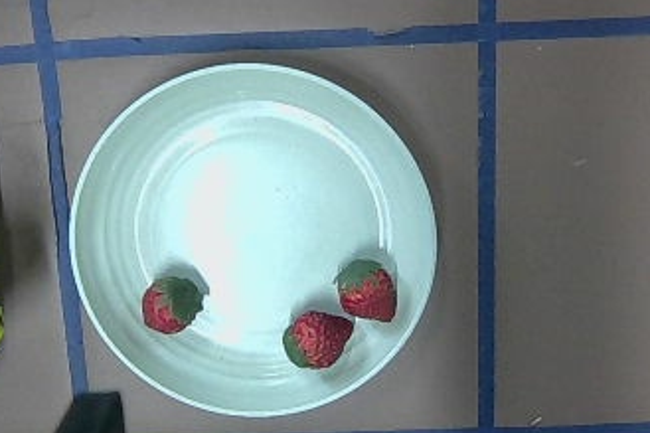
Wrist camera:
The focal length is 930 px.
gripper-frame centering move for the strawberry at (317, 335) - Left by 2.9 cm, down by 11.3 cm.
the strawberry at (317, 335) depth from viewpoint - 50.3 cm.
